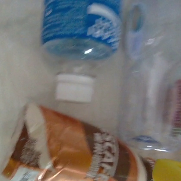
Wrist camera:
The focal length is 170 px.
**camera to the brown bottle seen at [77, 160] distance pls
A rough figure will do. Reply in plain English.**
The distance between the camera and the brown bottle seen at [77, 160] comes out to 4 inches.

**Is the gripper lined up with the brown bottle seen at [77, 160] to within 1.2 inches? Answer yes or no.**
Yes

